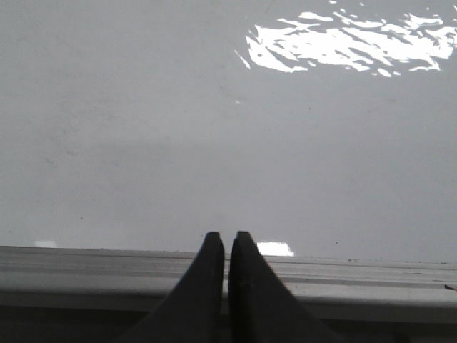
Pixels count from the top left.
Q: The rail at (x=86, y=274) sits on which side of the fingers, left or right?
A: That's left.
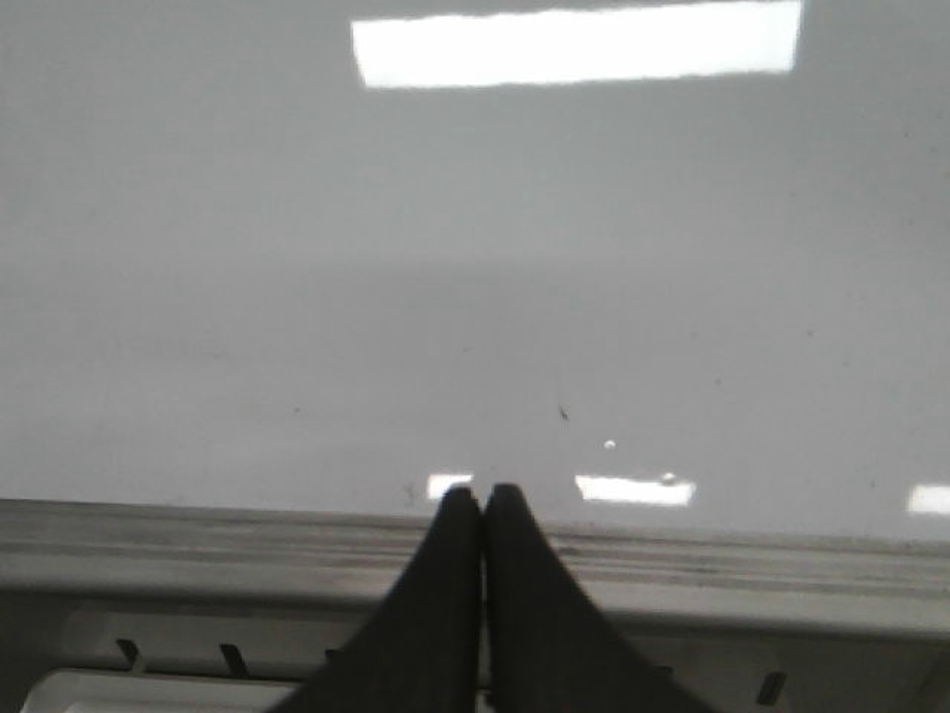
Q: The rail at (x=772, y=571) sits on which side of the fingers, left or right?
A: That's right.
